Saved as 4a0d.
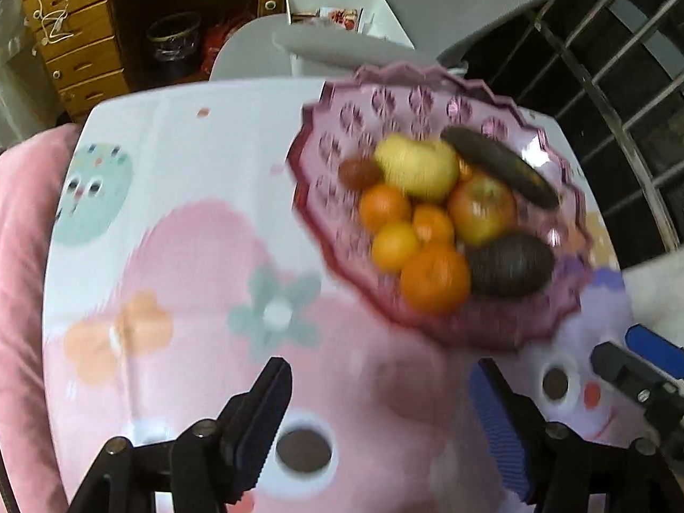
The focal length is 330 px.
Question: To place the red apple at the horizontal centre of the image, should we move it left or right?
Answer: Left.

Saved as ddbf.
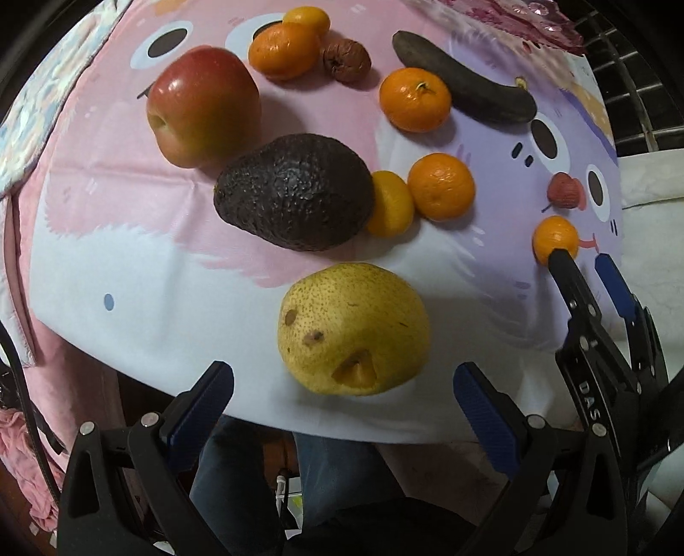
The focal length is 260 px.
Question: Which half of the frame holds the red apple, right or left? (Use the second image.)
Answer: Left.

